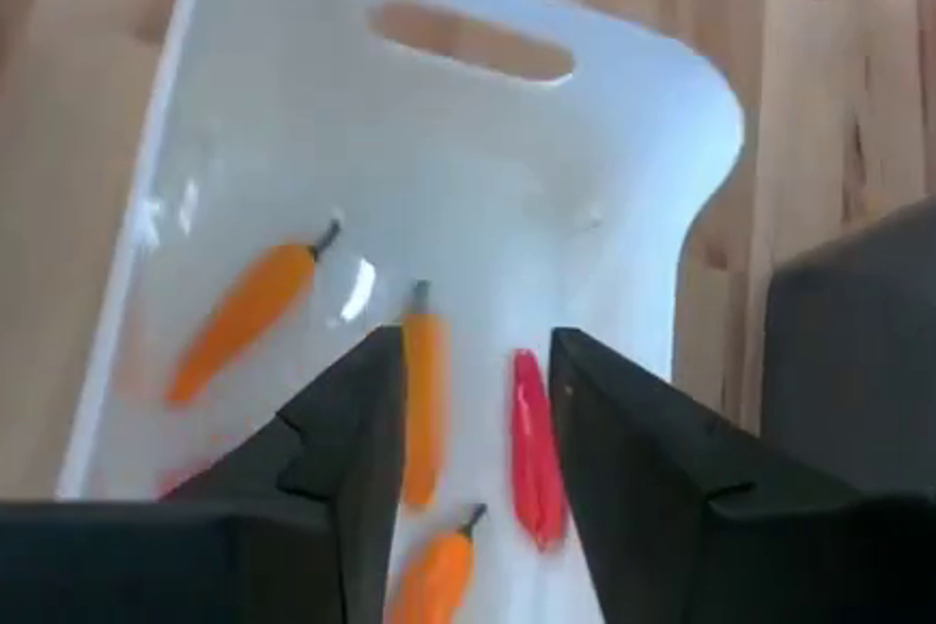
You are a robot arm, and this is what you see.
Input: How far left or right should I steer the arm to line up with the orange carrot at 276,278?
Output: Left: 5.2 cm.
Input: What would it take, sideways and vertically, for the arm to point at the small red pepper at 539,491?
Output: Right: 2.5 cm / down: 8.6 cm.
Input: left or right of the jaws: the white plastic basket at 515,190
Output: Right.
Input: Need depth of the small red pepper at 539,491 from the camera.
Output: 20.8 cm.
